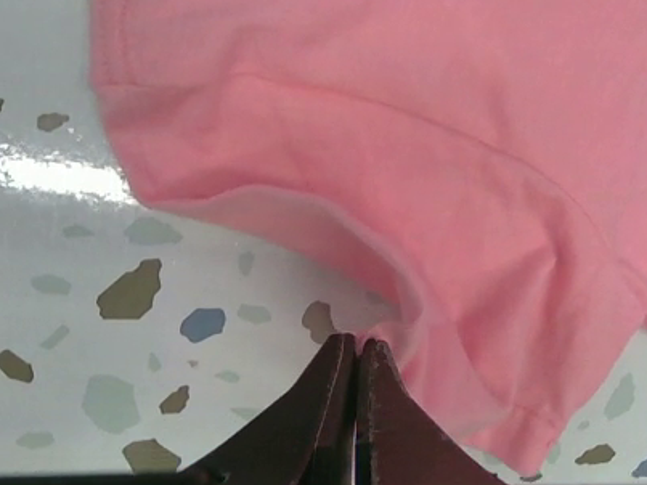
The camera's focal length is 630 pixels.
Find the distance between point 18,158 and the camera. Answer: 19.4 centimeters
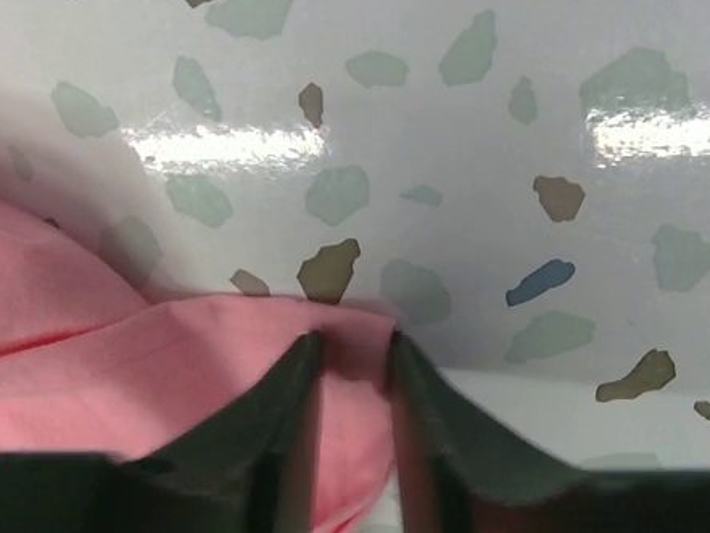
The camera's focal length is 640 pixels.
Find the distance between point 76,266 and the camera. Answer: 13.8 centimeters
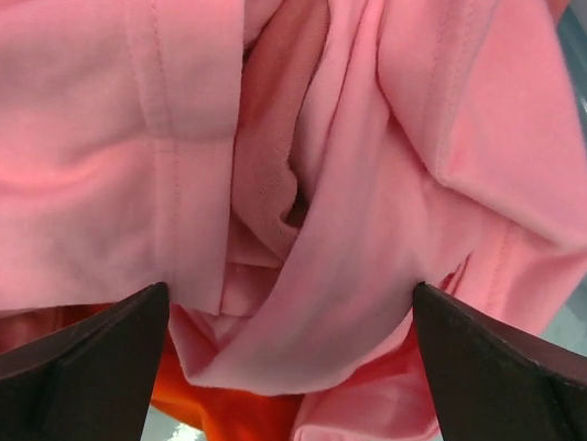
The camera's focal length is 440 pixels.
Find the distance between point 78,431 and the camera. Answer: 8.6 centimeters
